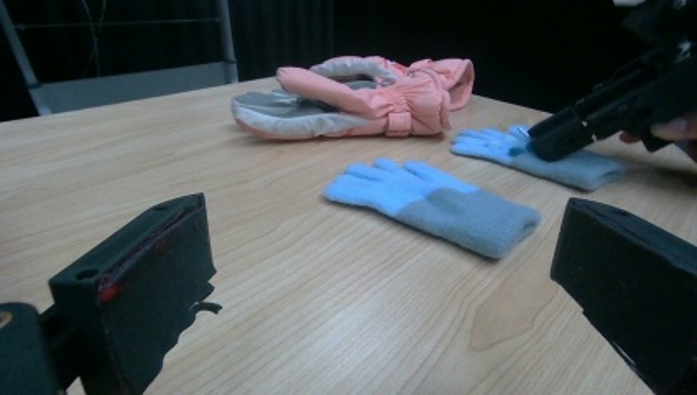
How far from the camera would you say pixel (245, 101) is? 34.5 centimeters
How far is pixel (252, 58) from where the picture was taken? 116.3 centimeters
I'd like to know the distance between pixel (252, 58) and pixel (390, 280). 114.7 centimeters
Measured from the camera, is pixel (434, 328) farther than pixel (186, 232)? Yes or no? Yes
